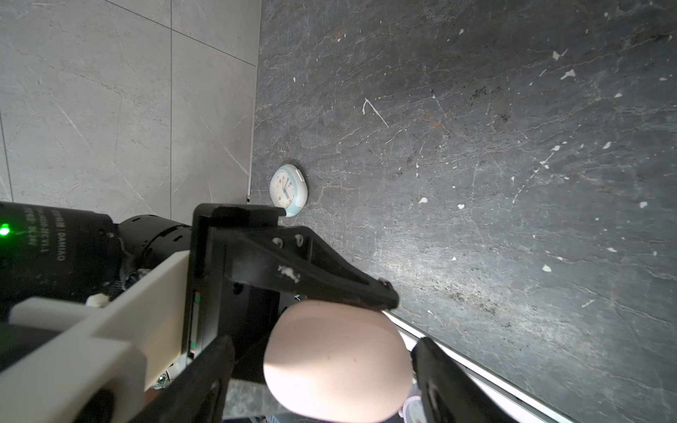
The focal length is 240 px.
[INFO] front-most of the spot at pixel (254, 382), the spot at pixel (228, 173): spot at pixel (254, 382)
[INFO] dist the spot at pixel (365, 66) to the spot at pixel (545, 340) (m): 0.45
[INFO] dist the spot at pixel (169, 75) to the spot at pixel (118, 144) (m): 0.19
[INFO] dist the spot at pixel (228, 173) to the spot at pixel (91, 41) (m): 0.36
[INFO] camera depth of the spot at pixel (91, 41) (m): 0.45
[INFO] the spot at pixel (545, 340) camera depth (m): 0.29
[INFO] depth margin the spot at pixel (118, 144) over the spot at pixel (365, 66) (m): 0.10
